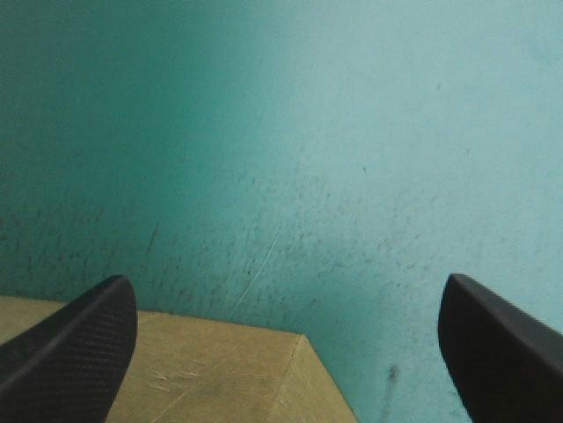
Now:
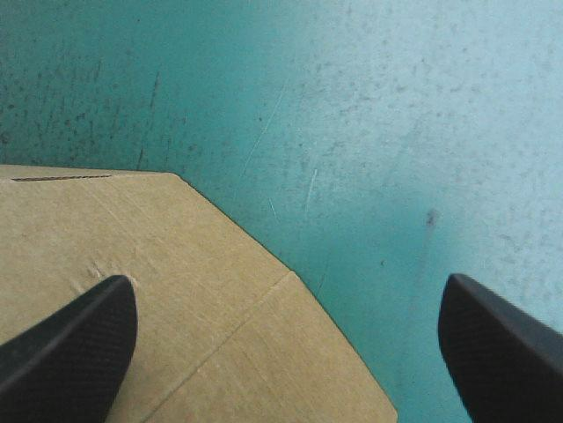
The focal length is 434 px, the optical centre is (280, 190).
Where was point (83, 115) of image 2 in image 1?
[78, 254]
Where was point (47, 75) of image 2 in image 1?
[47, 212]
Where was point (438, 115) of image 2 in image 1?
[398, 284]
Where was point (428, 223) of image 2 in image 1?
[391, 378]
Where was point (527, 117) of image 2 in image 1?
hidden
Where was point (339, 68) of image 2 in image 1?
[318, 236]
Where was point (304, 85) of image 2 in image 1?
[289, 246]
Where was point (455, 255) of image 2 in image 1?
[413, 408]
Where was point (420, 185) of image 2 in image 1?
[384, 343]
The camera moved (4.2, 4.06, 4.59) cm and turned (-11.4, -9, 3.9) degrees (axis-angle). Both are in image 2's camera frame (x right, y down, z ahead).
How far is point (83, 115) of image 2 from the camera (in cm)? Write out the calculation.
In image 1: (78, 254)
Lens distortion: small
Corrected for the turn = (78, 254) rotated by (11.4, 9, -3.9) degrees = (159, 176)
Shift in x = 159 − 83 = 76 px
Pixels from centre = 159 − 280 = -121 px
Depth = (focal length × move right − pixels from centre × move ahead) ÷ shift = (434 × 4.2 − (-121) × 4.59) ÷ 76 = (1822.8 − (-555.39)) ÷ 76 = 2378.19 ÷ 76 = 31.3 cm
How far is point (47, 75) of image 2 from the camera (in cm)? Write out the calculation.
In image 1: (47, 212)
Lens distortion: small
Corrected for the turn = (47, 212) rotated by (11.4, 9, -3.9) degrees = (127, 139)
Shift in x = 127 − 47 = 80 px
Pixels from centre = 127 − 280 = -153 px
Depth = (focal length × move right − pixels from centre × move ahead) ÷ shift = (434 × 4.2 − (-153) × 4.59) ÷ 80 = (1822.8 − (-702.27)) ÷ 80 = 2525.07 ÷ 80 = 31.6 cm
